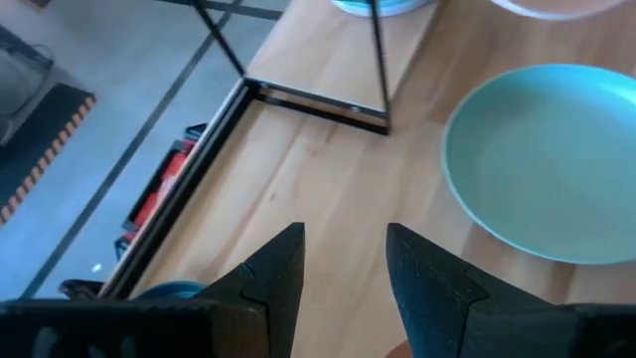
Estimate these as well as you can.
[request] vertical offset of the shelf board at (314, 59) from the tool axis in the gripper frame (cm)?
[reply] up 6.2 centimetres
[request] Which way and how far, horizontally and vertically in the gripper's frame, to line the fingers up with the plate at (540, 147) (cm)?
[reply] right 21.0 centimetres and down 2.2 centimetres
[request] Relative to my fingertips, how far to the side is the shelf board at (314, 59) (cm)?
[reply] left 1.8 centimetres
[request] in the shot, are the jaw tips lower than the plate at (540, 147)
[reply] yes
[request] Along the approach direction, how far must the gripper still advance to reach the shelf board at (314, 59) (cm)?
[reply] 32.7 centimetres
